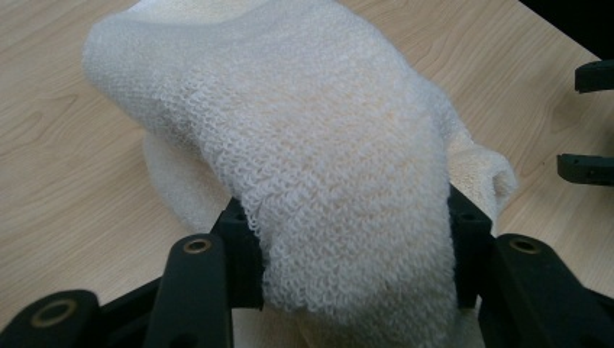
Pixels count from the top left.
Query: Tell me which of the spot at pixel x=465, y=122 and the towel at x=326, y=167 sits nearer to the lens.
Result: The closer one is the towel at x=326, y=167.
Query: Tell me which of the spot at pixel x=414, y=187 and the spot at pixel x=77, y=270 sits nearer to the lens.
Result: The closer one is the spot at pixel x=414, y=187.
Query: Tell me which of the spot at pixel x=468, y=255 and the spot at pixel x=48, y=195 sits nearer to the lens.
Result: The closer one is the spot at pixel x=468, y=255.
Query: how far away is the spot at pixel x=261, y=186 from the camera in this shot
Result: It's roughly 7 cm from the lens.
